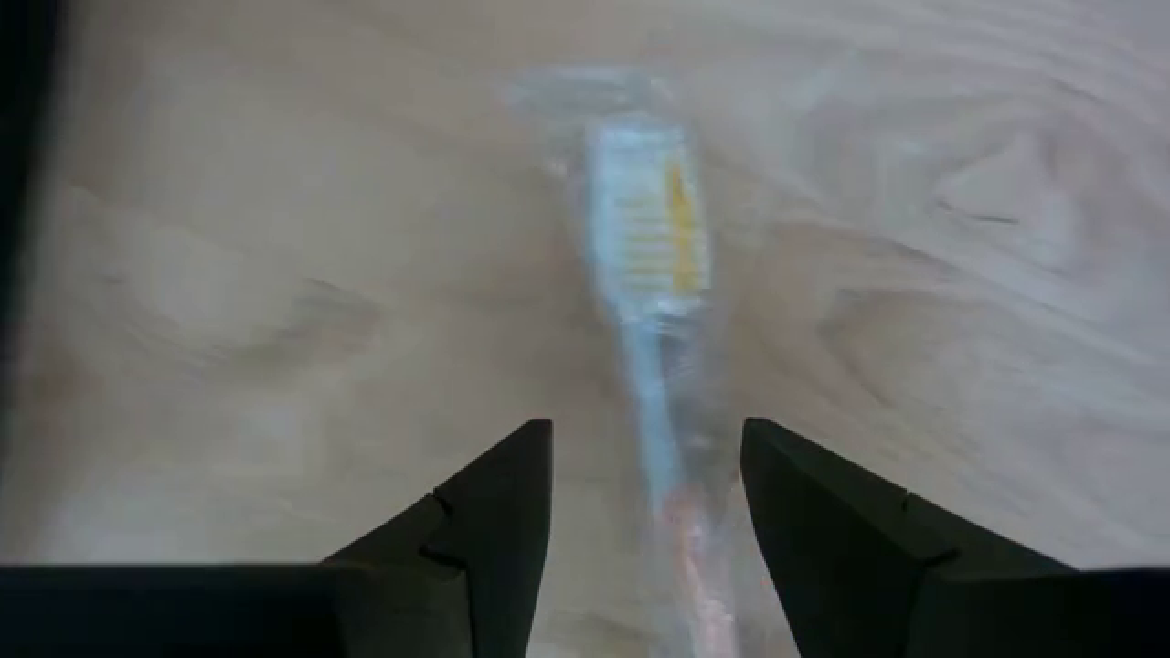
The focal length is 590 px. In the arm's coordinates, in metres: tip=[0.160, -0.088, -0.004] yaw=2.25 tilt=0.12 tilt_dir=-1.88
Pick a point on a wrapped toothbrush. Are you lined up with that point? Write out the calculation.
Wrapped toothbrush: pixel (649, 311)
Spot straight below the gripper: (643, 417)
Error right in the image: about 0.001 m
Error up in the image: about 0.021 m
Image right, in the arm's axes = (cos(yaw), sin(yaw)) = (cos(2.25), sin(2.25)) = (-0.628, 0.778)
Image up, in the arm's axes = (-sin(yaw), cos(yaw)) = (-0.778, -0.628)
Move = error right * image right + error up * image up = 0.001 * (-0.628, 0.778) + 0.021 * (-0.778, -0.628) = (-0.017, -0.012) m
Target = tip + move = (0.160, -0.088) + (-0.017, -0.012) = (0.143, -0.100) m
Length of the move = sqrt((-0.017)^2 + (-0.012)^2) = 0.021 m
Lined up (within 0.02 m)? 0.021 >= 0.02, so no
